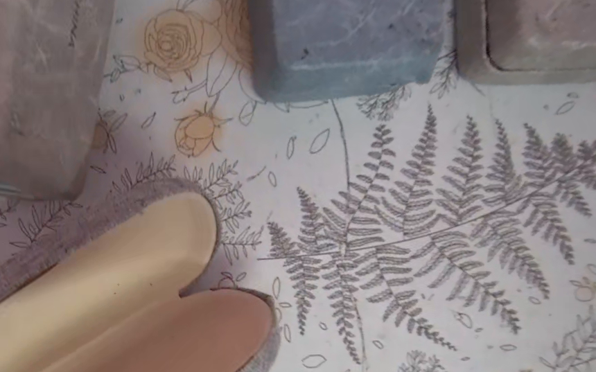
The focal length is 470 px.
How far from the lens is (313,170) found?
0.746 ft

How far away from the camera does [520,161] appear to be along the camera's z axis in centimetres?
25.5

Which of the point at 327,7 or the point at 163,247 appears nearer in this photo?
the point at 163,247

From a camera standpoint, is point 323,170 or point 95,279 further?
point 323,170

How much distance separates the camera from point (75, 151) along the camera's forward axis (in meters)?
0.161

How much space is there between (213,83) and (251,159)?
0.120 feet

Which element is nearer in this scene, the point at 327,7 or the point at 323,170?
the point at 327,7

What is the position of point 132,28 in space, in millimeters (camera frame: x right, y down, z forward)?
(-75, -67, 214)

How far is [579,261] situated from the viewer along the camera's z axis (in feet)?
0.837

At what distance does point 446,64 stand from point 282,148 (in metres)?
0.081

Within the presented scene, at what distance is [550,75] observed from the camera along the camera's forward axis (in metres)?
0.248

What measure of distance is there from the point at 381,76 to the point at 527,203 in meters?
0.092

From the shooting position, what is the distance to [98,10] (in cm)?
17.3

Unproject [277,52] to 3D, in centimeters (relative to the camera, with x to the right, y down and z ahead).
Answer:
(-1.0, -4.6, 19.5)

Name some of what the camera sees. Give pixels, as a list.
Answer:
- grey fabric glasses case (62, 370)

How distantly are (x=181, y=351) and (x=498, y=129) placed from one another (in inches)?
6.77

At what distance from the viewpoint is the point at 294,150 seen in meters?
0.226

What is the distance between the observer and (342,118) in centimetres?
23.5
